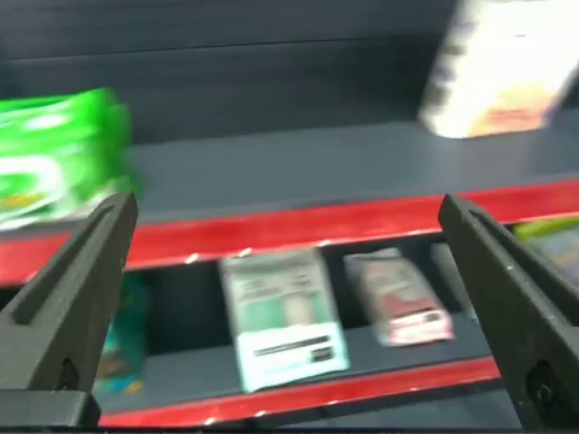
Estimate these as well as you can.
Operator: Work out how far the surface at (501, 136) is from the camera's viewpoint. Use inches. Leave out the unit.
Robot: 19.3
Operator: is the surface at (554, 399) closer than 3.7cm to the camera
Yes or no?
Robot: no
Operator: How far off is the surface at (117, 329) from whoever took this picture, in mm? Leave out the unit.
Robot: 585
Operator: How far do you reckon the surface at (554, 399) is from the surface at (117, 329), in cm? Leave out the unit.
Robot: 61.0
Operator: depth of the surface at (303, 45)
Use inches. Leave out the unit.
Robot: 24.6
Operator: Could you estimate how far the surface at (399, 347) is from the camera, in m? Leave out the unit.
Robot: 0.748
